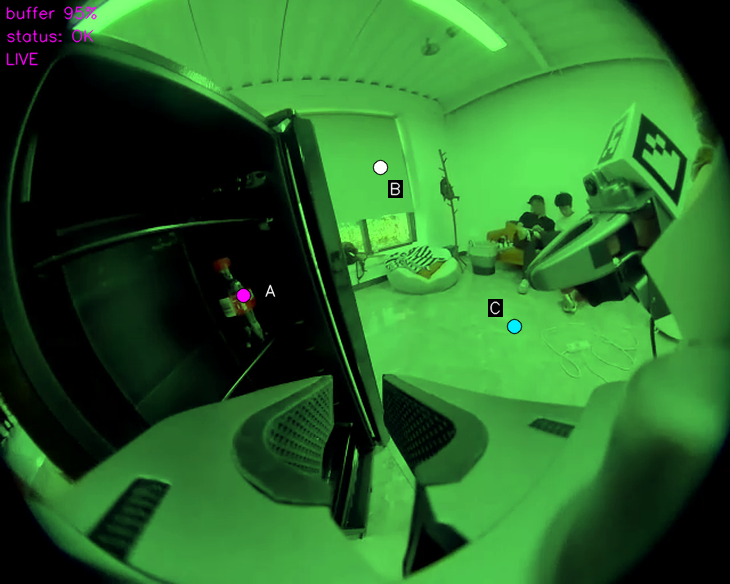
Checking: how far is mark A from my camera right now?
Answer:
24 centimeters.
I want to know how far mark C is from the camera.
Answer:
105 centimeters.
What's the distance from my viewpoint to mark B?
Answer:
221 centimeters.
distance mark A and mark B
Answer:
273 centimeters.
